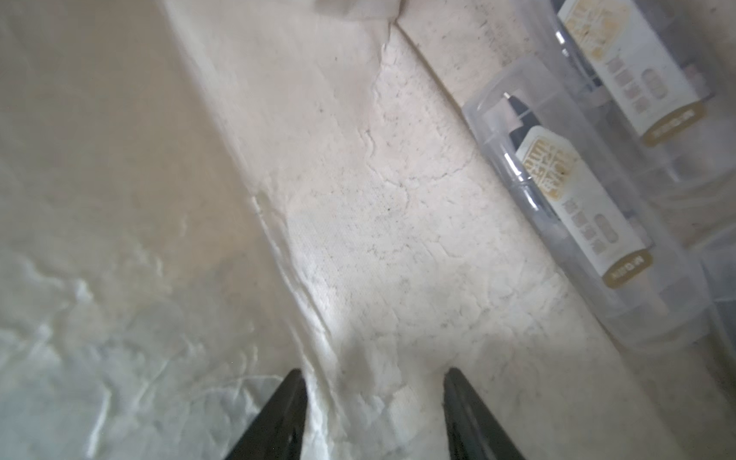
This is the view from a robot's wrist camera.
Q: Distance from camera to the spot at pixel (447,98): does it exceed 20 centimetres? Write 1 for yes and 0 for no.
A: 0
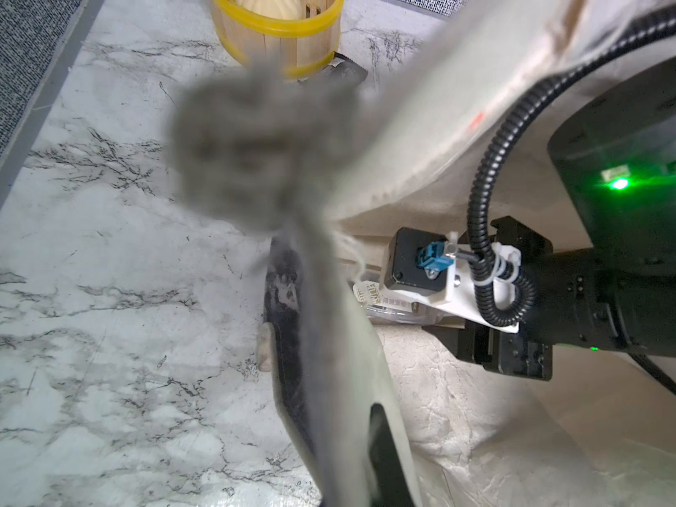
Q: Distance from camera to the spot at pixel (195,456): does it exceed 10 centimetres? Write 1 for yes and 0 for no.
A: 1
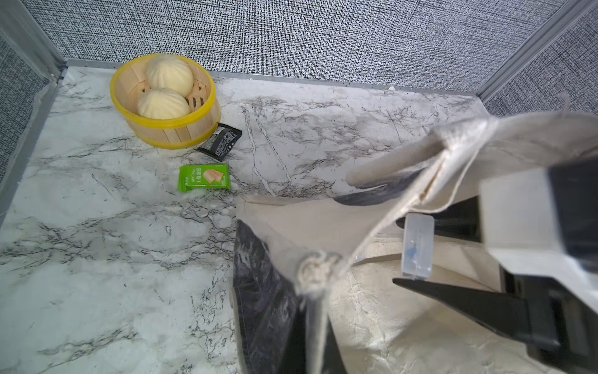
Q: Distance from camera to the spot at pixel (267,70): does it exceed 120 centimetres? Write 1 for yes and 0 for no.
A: 0
